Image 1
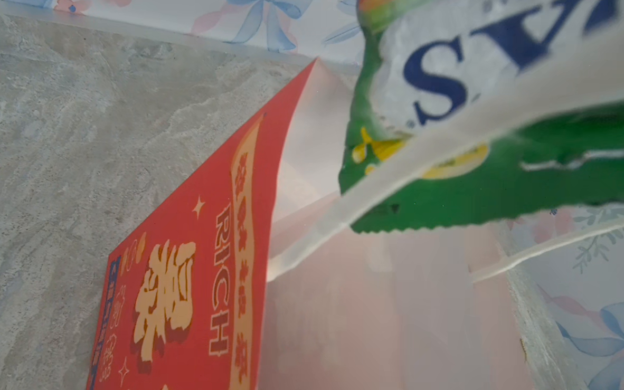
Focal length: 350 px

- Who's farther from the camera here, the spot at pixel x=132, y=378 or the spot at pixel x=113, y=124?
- My answer is the spot at pixel x=113, y=124.
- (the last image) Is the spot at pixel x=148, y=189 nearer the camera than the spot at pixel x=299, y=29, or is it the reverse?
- The spot at pixel x=148, y=189 is in front.
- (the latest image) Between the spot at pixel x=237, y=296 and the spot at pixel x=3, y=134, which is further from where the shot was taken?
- The spot at pixel x=3, y=134 is the more distant one.
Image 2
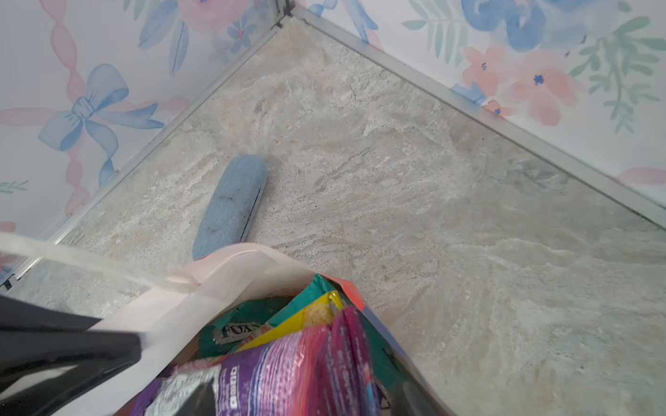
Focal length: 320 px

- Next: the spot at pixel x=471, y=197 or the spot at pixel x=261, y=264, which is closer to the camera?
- The spot at pixel x=261, y=264, it seems.
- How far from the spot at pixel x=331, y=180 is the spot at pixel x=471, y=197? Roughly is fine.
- Straight line: 18 centimetres.
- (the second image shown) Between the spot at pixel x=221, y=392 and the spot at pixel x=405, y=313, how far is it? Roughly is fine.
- About 28 centimetres, straight-line.
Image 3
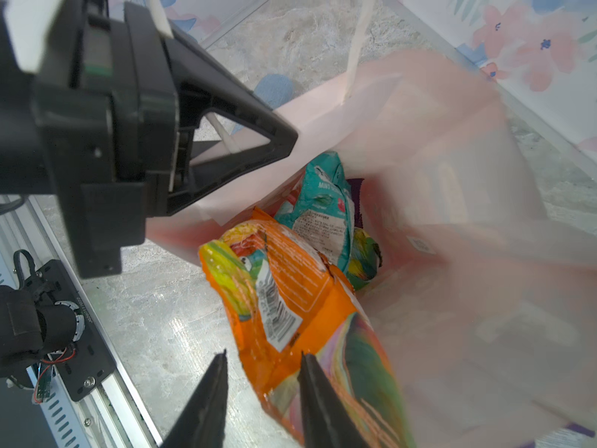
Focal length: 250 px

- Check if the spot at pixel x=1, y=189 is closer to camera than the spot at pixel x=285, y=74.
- yes
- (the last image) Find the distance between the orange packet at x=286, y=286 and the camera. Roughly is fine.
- The depth is 13 centimetres.
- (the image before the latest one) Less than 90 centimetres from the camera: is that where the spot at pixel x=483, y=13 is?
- yes
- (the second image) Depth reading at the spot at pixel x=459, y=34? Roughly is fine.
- Its depth is about 45 centimetres.
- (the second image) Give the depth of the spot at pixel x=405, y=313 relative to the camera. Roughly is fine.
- About 38 centimetres from the camera.
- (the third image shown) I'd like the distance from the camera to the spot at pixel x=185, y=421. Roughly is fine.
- Estimated at 6 centimetres.
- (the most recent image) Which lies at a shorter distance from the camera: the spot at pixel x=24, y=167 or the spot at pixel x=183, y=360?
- That's the spot at pixel x=24, y=167.
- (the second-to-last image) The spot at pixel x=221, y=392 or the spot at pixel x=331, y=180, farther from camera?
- Looks like the spot at pixel x=331, y=180.
